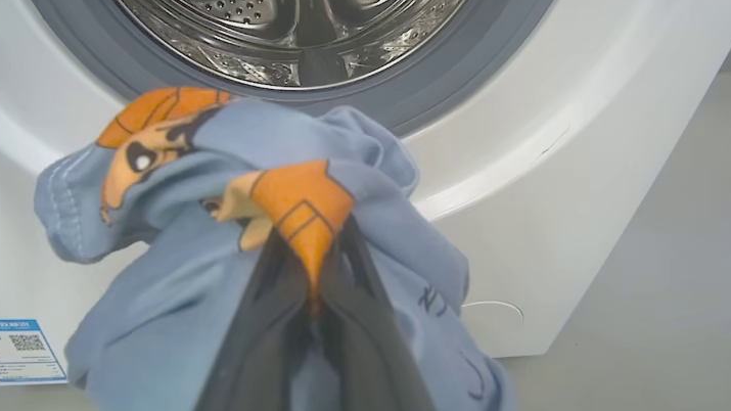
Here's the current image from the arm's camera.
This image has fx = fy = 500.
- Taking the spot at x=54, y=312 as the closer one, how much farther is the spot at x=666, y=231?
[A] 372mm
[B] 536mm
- A
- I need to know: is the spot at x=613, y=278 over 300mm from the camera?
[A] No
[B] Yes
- B
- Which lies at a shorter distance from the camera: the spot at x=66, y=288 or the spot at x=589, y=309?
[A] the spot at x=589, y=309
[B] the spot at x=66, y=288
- B
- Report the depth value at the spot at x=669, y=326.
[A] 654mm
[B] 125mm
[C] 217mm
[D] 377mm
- A
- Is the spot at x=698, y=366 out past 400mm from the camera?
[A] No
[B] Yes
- B
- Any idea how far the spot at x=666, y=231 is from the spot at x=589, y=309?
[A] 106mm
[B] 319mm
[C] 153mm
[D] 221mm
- D
